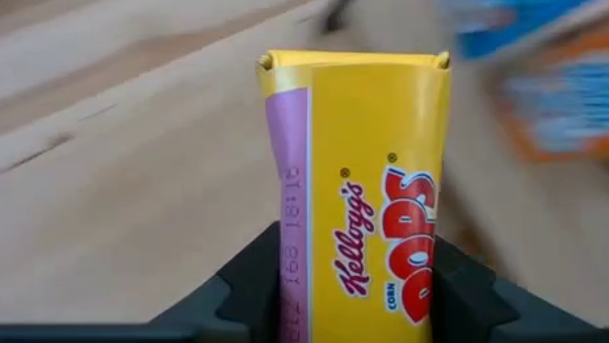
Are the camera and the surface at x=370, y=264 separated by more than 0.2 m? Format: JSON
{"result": false}
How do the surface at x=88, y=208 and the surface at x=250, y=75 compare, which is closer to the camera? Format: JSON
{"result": "surface at x=88, y=208"}
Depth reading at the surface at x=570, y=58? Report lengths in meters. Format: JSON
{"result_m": 0.265}
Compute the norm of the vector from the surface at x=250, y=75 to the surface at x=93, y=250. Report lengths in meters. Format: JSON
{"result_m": 0.157}
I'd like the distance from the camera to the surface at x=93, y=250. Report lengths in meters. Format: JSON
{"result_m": 0.268}
